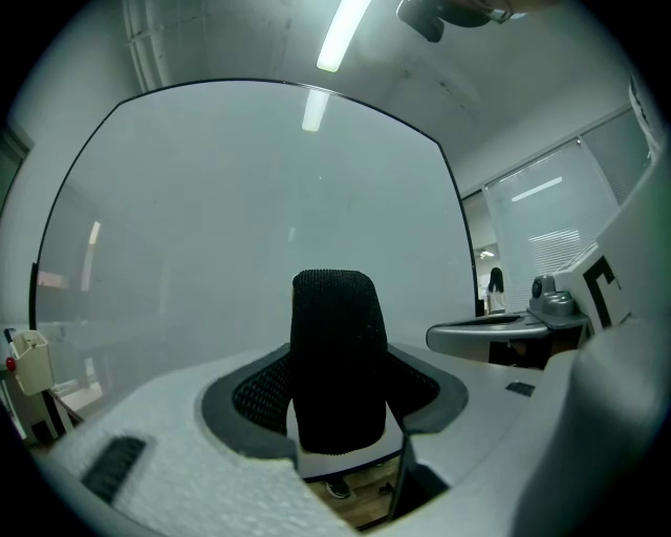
The depth of the spot at pixel (423, 297) minus the depth of the spot at pixel (217, 238) comes out to 9 centimeters.
The depth of the spot at pixel (365, 209) minus the depth of the spot at pixel (207, 241) comes out to 9 centimeters.
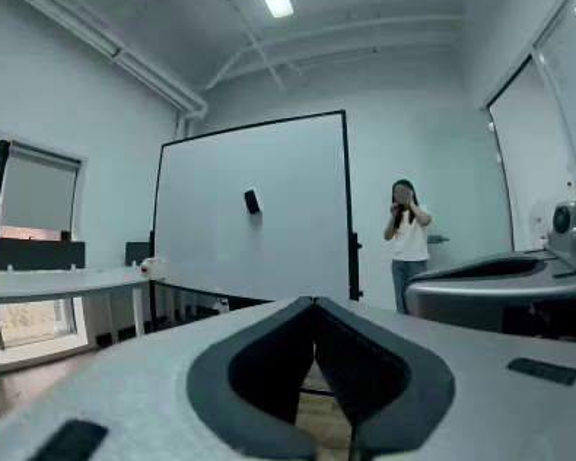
The depth of the spot at pixel (340, 86) minus the depth of the spot at pixel (462, 194) comes out to 37 centimeters.
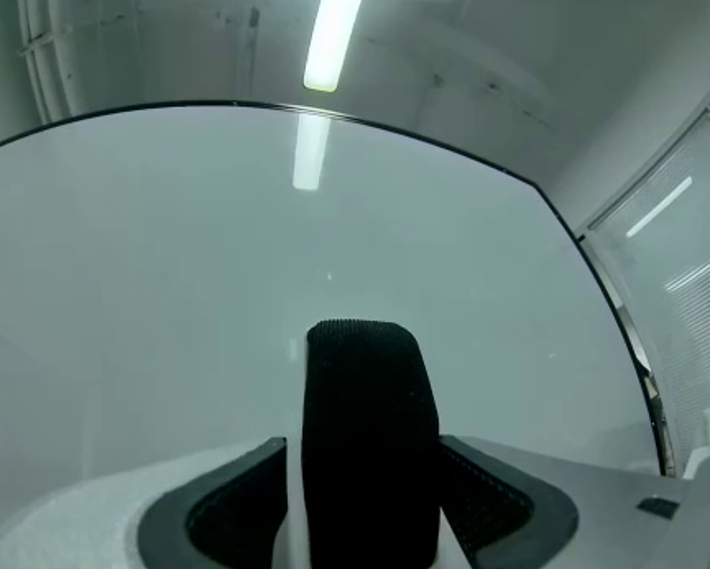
The depth of the spot at pixel (465, 183) minus the depth of the spot at pixel (152, 240) comes out to 17 centimeters.
